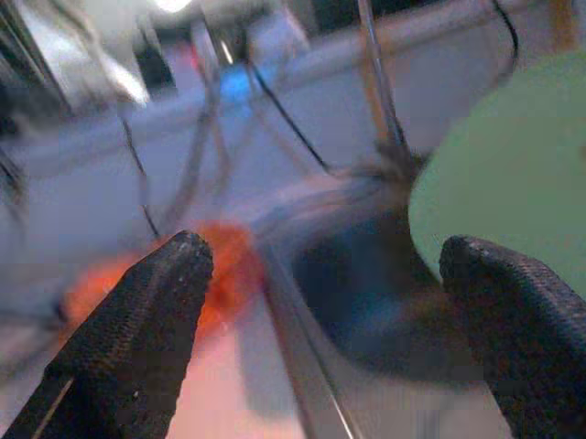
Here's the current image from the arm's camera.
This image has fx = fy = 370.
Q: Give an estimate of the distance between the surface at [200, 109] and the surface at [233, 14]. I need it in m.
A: 0.152 metres
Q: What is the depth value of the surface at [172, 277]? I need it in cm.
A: 7.8 centimetres
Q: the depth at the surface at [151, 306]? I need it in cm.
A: 6.8 centimetres
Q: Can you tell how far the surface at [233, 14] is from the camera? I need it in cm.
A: 52.4 centimetres
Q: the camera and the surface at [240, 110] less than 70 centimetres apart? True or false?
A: True
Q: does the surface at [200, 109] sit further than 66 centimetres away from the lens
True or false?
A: False
